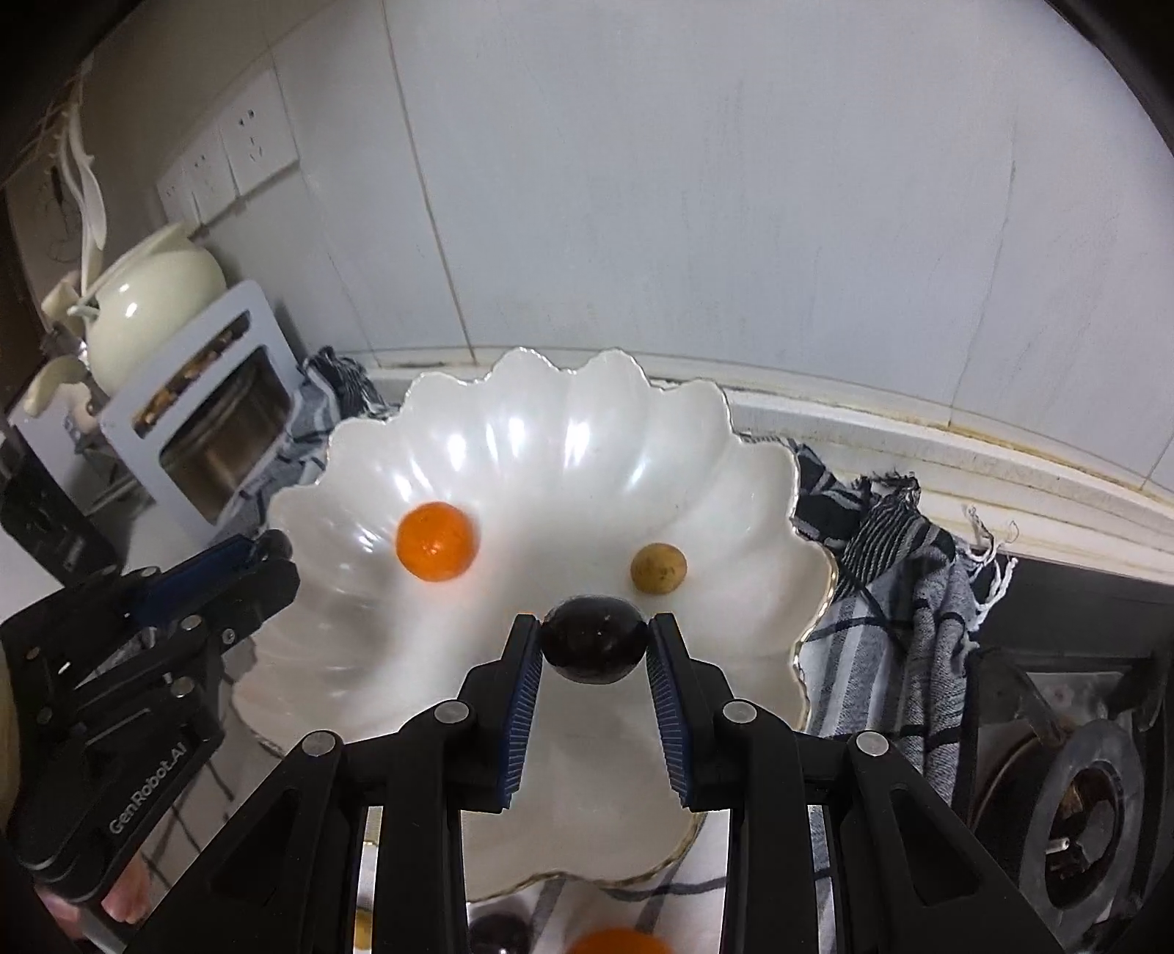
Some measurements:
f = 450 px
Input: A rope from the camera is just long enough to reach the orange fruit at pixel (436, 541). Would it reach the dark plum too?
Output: yes
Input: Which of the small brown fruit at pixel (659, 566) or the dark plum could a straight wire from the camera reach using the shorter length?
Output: the dark plum
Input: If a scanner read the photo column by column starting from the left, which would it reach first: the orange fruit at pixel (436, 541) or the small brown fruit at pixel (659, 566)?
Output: the orange fruit
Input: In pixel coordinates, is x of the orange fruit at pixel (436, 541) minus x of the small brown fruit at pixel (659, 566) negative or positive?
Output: negative
